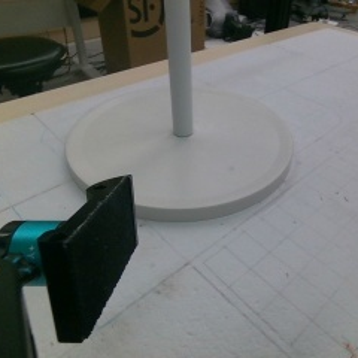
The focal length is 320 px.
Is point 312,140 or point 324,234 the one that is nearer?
point 324,234

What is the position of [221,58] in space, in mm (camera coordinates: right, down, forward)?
(67, -188, 500)

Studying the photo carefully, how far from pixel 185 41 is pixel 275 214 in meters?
0.154

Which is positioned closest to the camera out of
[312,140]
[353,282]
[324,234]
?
[353,282]

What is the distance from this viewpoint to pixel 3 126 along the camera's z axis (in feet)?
1.158

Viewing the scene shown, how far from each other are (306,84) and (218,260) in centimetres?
32.0

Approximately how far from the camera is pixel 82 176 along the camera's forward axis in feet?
0.865

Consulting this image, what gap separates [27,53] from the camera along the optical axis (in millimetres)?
1120

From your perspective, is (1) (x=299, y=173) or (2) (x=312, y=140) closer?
(1) (x=299, y=173)

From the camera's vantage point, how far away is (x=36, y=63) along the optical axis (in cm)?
107.7

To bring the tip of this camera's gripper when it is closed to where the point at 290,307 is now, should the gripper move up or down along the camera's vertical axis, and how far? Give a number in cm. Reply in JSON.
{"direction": "down", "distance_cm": 6.8}

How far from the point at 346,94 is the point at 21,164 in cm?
38.4

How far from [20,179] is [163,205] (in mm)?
128

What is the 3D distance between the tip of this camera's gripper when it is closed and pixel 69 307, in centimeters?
6.5

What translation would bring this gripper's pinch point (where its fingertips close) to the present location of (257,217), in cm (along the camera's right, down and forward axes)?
(3.4, 2.1, 12.9)

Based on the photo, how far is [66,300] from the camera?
0.073 meters

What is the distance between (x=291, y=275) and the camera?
200 mm

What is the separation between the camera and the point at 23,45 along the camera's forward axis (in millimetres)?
1168

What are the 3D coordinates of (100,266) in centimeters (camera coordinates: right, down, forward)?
(-1.9, 2.1, 8.3)

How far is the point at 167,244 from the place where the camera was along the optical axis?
225 mm

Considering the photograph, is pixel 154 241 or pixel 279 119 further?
pixel 279 119

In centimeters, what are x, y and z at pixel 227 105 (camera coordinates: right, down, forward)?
(5.4, -8.2, 35.4)

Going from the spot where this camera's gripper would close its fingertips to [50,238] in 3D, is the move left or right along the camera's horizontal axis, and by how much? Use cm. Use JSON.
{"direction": "left", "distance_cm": 5.2}

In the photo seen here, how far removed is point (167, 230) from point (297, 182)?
0.392 ft

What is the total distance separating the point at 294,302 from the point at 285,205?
8.4 centimetres

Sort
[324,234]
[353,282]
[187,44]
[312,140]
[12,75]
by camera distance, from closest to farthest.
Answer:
[353,282] → [324,234] → [187,44] → [312,140] → [12,75]

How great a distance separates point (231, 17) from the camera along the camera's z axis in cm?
255.5
